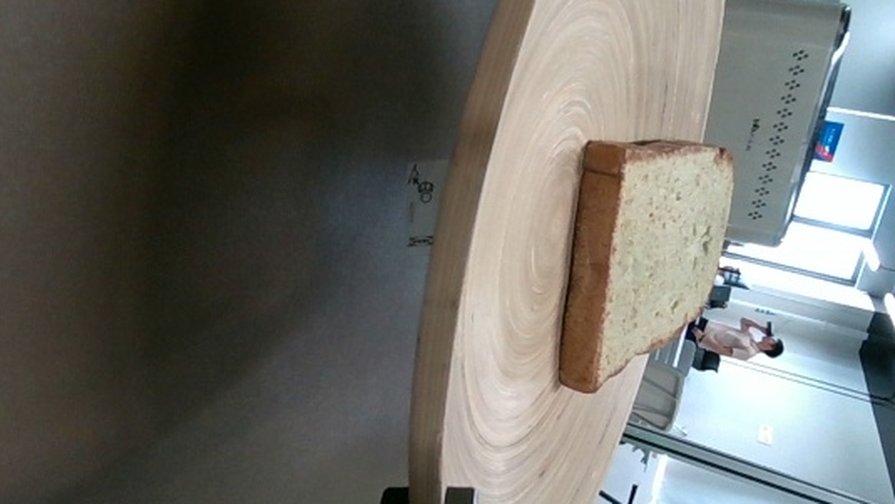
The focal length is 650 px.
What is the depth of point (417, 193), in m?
0.264
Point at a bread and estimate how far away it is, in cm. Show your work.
Location: (653, 201)
Opposite edges: (635, 356), (661, 142)
Apparent size = √((661 − 635)² + (356 − 142)²) = 216 px
Actual size ≈ 9.4 cm
Depth = focal length × actual size / apparent size = 650 × 9.4 / 216 = 28.3 cm
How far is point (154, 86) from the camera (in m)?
0.139
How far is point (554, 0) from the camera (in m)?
0.173
